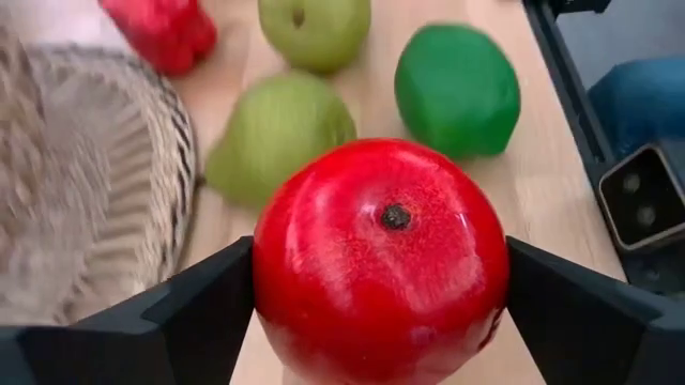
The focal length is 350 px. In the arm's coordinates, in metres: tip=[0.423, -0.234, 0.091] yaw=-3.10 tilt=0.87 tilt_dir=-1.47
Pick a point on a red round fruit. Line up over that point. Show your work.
Red round fruit: pixel (380, 257)
Where the gripper would land: (377, 256)
Gap right in the image ≈ 0.000 m
Gap up in the image ≈ -0.011 m
Image right, in the arm's axes = (cos(yaw), sin(yaw)) = (cos(-3.10), sin(-3.10)) = (-0.999, -0.042)
Image up, in the arm's axes = (-sin(yaw), cos(yaw)) = (0.042, -0.999)
Move = gap right × image right + gap up × image up = 0.000 × (-0.999, -0.042) + (-0.011) × (0.042, -0.999) = (0.000, 0.011) m
Goal = tip + move = (0.423, -0.234) + (0.000, 0.011) = (0.423, -0.223) m
Distance to move = √(0.000² + 0.011²) = 0.011 m
Lined up before moving (within 0.02 m)? 0.011 < 0.02, so yes
